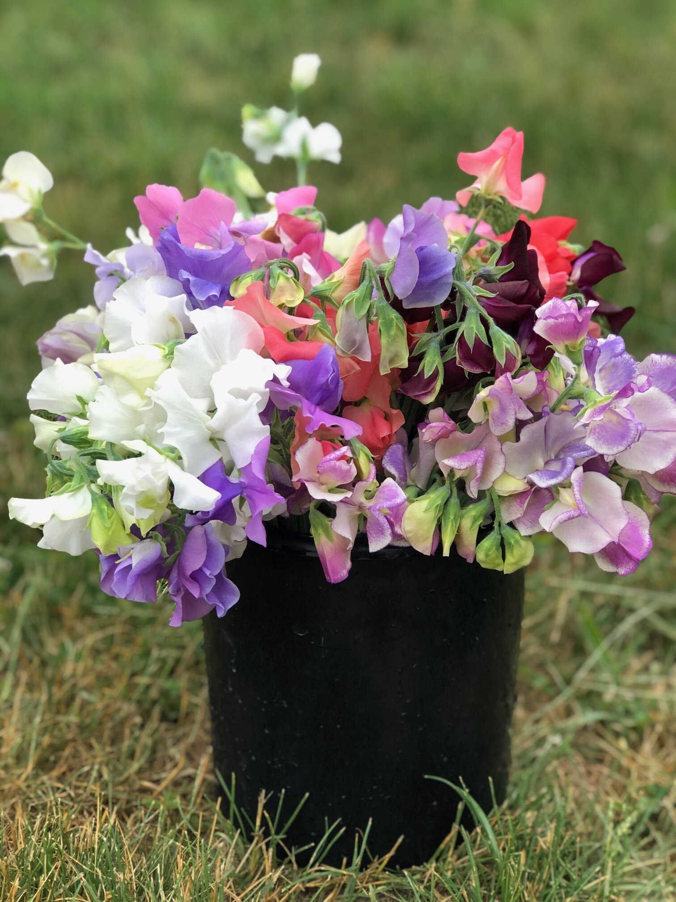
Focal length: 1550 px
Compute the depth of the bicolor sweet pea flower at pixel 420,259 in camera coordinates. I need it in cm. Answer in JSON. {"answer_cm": 67.4}
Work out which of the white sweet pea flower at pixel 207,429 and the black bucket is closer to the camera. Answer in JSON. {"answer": "white sweet pea flower"}
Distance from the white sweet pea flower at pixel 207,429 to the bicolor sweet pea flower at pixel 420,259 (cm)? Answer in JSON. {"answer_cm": 12.0}
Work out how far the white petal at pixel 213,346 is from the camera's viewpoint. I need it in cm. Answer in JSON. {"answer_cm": 66.2}
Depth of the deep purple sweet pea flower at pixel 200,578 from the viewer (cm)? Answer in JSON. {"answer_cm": 66.9}
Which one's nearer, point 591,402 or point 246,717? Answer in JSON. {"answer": "point 591,402"}
